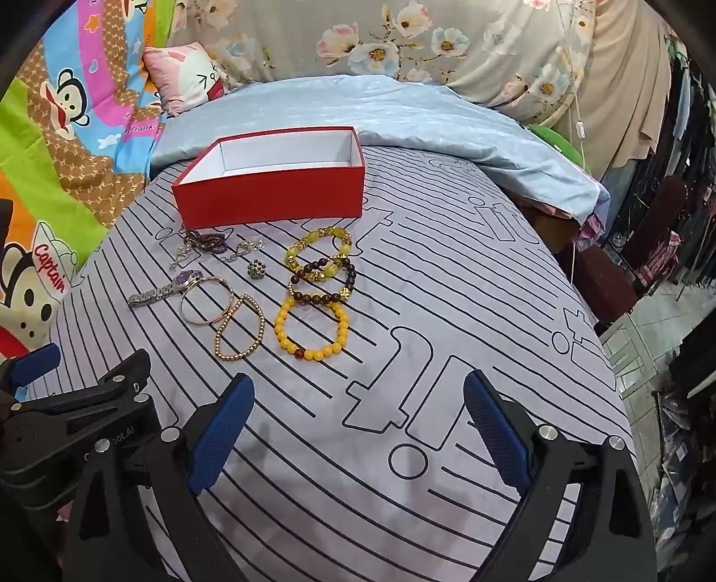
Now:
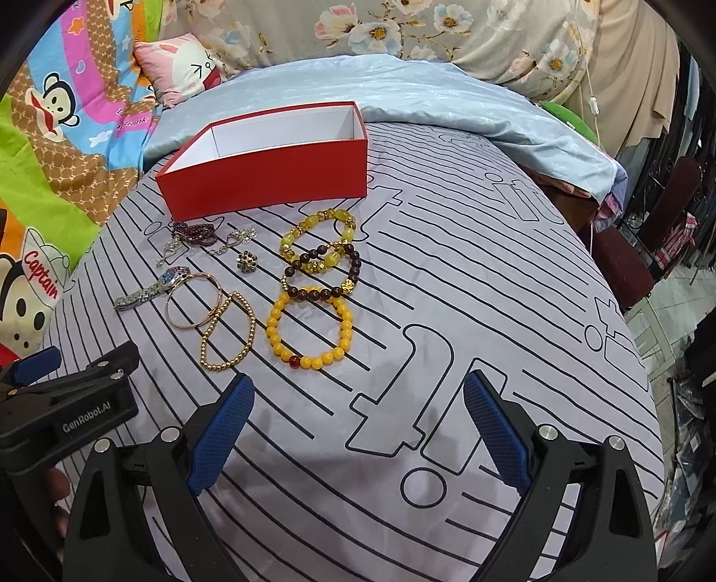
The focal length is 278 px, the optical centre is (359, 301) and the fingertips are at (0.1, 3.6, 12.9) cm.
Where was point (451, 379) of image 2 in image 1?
[431, 372]
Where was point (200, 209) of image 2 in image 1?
[211, 220]
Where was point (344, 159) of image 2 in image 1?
[342, 183]
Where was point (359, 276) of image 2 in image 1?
[354, 285]
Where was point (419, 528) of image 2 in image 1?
[405, 498]
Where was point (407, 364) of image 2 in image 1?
[393, 358]
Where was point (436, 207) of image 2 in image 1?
[423, 228]
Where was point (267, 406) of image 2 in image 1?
[275, 391]
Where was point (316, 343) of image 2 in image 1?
[317, 339]
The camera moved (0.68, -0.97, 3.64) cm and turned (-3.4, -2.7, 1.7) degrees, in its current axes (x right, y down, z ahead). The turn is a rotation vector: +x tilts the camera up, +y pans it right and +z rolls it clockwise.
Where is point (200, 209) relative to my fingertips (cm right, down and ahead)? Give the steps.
Same point in image 1: (211, 220)
Lens distortion: too large to triangulate
Estimated depth ≈ 26.1 cm
Right of the camera ≈ -17.7 cm
Down from the camera ≈ -10.2 cm
Offset = (right, down, depth) − fingertips = (-17.7, -10.2, 26.1) − (0.1, 3.6, 12.9) = (-17.8, -13.8, 13.2) cm
Between the fingers? no
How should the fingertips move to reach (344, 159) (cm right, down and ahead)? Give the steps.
Same point in image 1: (342, 183)
Lens distortion: small
Corrected for the turn = (342, 183) rotated by (3.4, 2.7, -1.7) degrees = (351, 164)
Parallax in x = 351 − 344 = 7 px, too small to triangulate
Estimated depth ≈ 23.9 cm
Right of the camera ≈ -1.4 cm
Down from the camera ≈ -13.5 cm
Offset = (right, down, depth) − fingertips = (-1.4, -13.5, 23.9) − (0.1, 3.6, 12.9) = (-1.5, -17.1, 11.0) cm
Between the fingers? no
